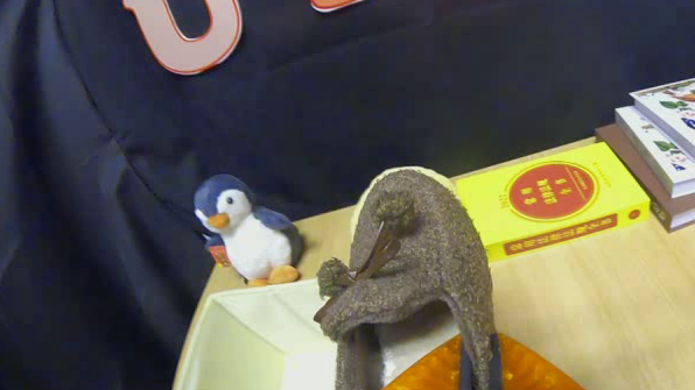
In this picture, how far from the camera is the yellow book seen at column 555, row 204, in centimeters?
Around 46.7 cm

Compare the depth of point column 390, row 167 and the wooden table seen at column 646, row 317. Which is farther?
Point column 390, row 167

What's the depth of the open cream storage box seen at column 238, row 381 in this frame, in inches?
Around 15.5 in

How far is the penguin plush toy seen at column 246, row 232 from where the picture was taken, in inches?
Around 24.2 in

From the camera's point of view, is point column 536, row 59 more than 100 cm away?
No

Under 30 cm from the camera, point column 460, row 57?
No

